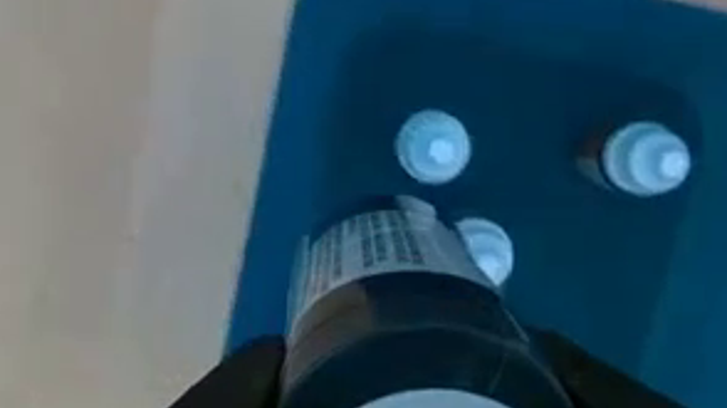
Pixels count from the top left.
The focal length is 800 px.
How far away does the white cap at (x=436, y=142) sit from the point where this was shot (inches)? 9 inches
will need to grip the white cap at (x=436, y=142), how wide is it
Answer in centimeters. 2 centimeters
